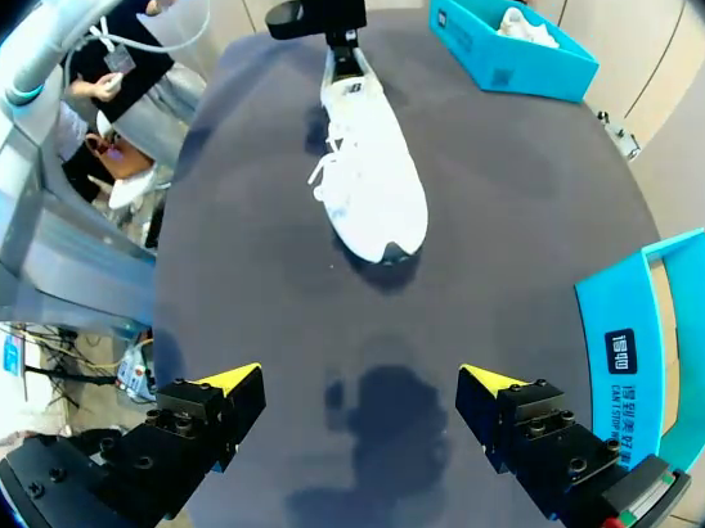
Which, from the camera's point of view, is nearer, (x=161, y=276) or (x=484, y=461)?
(x=484, y=461)

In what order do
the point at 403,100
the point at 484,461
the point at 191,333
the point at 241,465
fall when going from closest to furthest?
the point at 484,461 → the point at 241,465 → the point at 191,333 → the point at 403,100

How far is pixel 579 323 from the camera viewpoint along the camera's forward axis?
0.270 m

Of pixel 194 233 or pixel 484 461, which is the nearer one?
pixel 484 461

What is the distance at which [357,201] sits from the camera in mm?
245

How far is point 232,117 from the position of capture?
47.6 cm

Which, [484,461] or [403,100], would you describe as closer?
[484,461]

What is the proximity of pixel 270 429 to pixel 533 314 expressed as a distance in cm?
36.5

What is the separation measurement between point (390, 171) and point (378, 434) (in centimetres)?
28.7

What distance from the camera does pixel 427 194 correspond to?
35.6 centimetres

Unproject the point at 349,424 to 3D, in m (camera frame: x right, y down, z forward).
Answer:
(-0.005, 0.188, 0.277)

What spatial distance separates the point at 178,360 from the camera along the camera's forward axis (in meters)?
0.327

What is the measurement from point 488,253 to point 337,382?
0.247 metres

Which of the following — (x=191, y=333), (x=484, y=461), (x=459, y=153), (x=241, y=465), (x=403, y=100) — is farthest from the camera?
(x=403, y=100)

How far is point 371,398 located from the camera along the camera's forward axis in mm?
284

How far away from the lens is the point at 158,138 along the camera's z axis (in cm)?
90.9

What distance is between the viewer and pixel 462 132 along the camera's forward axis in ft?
1.268

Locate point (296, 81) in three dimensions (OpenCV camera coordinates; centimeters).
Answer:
(-12.5, -40.0, 48.7)

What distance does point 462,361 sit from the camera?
0.283 metres

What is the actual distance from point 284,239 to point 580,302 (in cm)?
42.5

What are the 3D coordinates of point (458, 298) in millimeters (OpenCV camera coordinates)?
(128, 42, 307)

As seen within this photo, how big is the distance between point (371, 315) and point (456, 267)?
121 mm

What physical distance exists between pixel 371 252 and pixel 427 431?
8.54 inches
